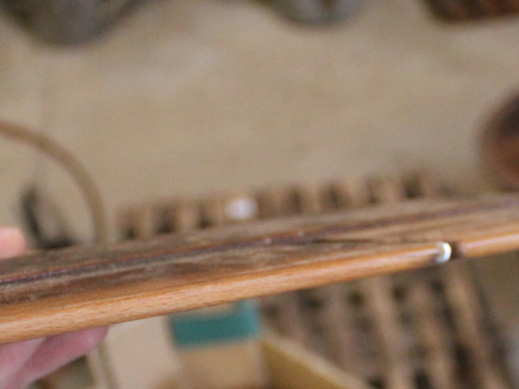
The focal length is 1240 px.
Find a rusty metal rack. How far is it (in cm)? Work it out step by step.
Location: (368, 314)
Endpoints: (130, 207), (512, 385)
Size in pixels = √((512 - 130)² + (385 - 207)²) = 421 px
Actual size ≈ 51.5 cm
Distance = focal length × actual size / size in pixels = 1240 × 51.5 / 421 = 151.7 cm
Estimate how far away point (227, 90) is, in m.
2.09
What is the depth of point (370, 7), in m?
2.27
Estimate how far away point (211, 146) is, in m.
1.95
